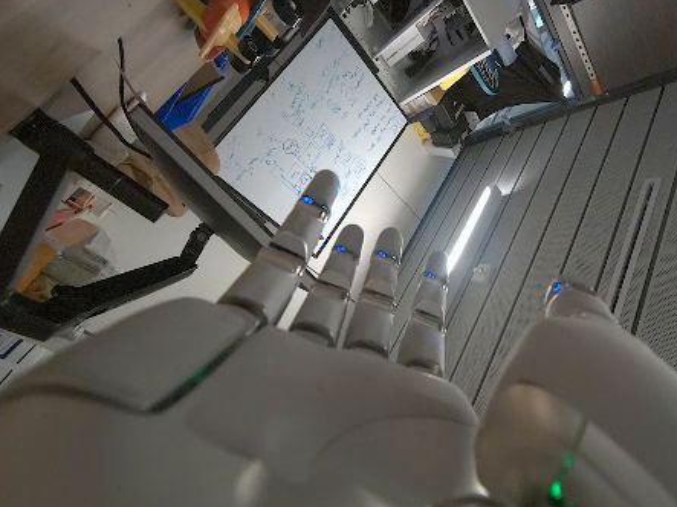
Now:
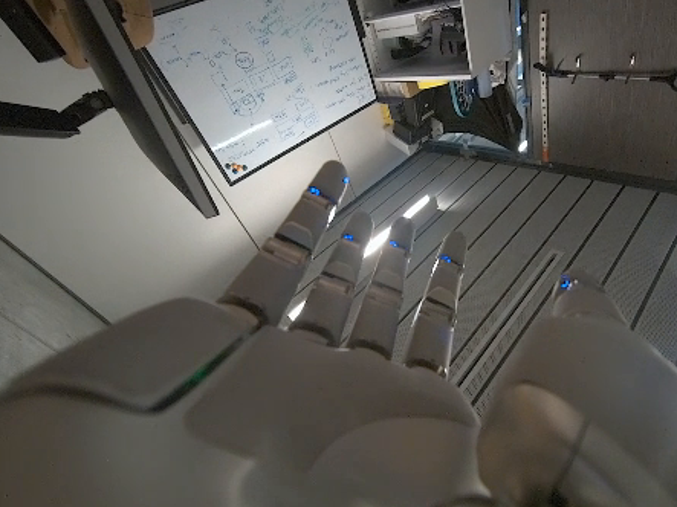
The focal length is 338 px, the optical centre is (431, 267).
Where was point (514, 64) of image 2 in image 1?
[528, 16]
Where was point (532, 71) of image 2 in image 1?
[551, 10]
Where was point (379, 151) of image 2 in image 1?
[427, 168]
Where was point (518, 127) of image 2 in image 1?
[556, 74]
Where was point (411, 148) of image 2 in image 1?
[455, 150]
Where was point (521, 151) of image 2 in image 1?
[568, 97]
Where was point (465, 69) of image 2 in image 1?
[481, 47]
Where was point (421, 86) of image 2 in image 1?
[444, 87]
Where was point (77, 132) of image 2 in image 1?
[195, 267]
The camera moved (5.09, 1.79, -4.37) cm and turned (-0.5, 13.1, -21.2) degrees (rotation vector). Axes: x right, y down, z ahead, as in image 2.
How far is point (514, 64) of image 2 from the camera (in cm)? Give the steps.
In image 1: (528, 16)
Lens distortion: small, but non-square pixels can throw off triangulation
Depth ~ 226.0 cm
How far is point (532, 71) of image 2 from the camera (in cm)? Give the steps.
In image 1: (551, 10)
Lens distortion: small, but non-square pixels can throw off triangulation
Depth ~ 224.2 cm
